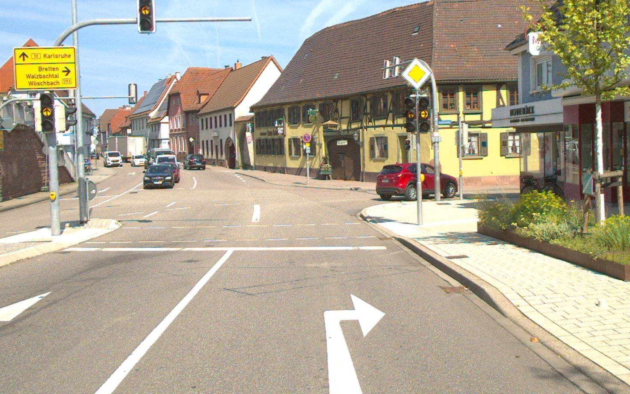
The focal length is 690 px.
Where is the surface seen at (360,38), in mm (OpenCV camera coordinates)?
(3591, -11974, 54374)

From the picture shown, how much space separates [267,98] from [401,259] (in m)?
55.0

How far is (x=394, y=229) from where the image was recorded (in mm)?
17915

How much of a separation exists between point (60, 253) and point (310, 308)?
767cm

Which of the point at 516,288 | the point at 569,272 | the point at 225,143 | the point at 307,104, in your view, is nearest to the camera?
the point at 516,288

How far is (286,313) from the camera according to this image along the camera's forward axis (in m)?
7.52

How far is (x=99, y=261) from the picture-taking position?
12.3 meters

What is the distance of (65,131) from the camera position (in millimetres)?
65655

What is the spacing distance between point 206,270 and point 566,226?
591 centimetres

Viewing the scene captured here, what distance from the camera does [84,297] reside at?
8716mm

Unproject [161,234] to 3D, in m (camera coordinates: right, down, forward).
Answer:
(-3.89, 0.90, 17.60)

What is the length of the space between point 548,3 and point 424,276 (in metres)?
4.70

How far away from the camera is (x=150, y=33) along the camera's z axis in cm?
1762

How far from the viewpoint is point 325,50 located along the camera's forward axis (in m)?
58.5

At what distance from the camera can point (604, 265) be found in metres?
8.95

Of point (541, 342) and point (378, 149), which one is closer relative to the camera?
point (541, 342)

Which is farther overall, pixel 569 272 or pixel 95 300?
pixel 569 272

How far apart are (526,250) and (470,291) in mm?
2986

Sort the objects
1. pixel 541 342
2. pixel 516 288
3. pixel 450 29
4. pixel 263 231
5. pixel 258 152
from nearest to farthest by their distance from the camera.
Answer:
pixel 541 342
pixel 516 288
pixel 263 231
pixel 450 29
pixel 258 152

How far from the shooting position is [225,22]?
690 inches

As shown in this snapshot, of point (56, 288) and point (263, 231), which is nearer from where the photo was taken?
point (56, 288)

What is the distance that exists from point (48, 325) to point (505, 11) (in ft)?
25.2

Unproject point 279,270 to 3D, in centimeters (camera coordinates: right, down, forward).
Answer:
(-56, 111, 1103)
